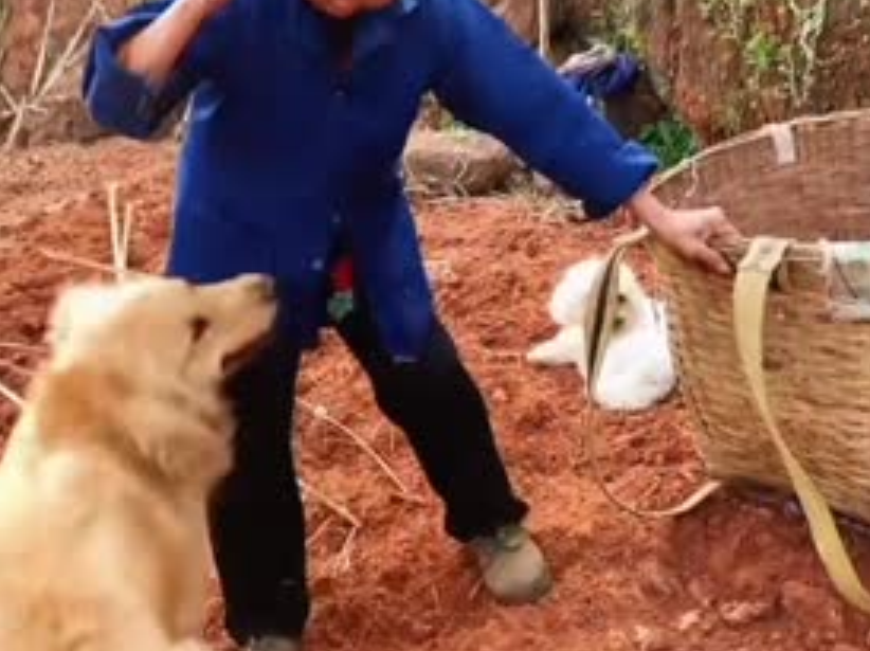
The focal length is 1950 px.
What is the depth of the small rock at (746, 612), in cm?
317.2
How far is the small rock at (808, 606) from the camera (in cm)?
313.3
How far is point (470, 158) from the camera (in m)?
5.367
